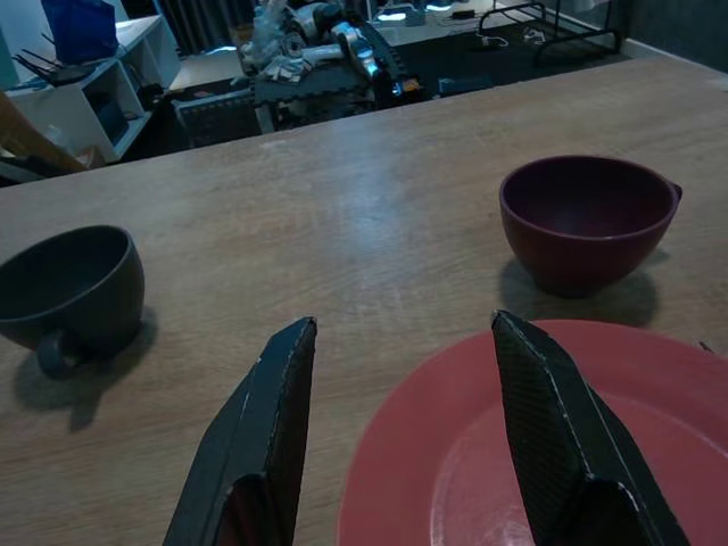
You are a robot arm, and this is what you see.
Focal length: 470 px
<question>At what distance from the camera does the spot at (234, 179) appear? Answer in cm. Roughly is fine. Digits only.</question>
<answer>50</answer>
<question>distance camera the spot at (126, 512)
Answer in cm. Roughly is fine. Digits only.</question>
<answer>23</answer>
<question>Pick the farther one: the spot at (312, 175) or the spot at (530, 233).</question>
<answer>spot at (312, 175)</answer>
